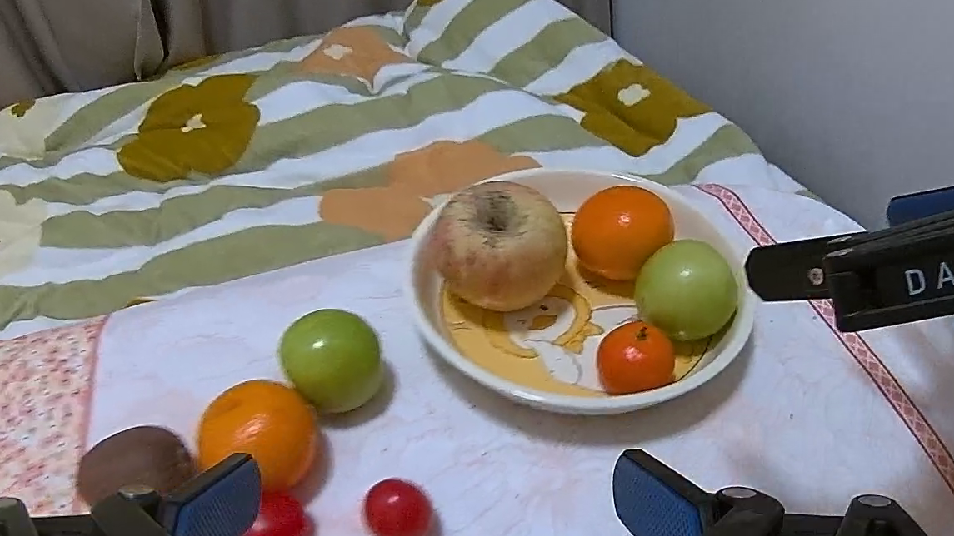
With x increasing to the right across the image, is the x-coordinate of the pale apple at <495, 247> less than that of the green fruit at <328, 348>?
no
To get the green fruit at <328, 348> out of the picture by the longest sideways route, do I slide it left or right?
right
If this photo were turned upside down, which would then appear higher in it: the pale apple at <495, 247> or the green fruit at <328, 348>?
the green fruit
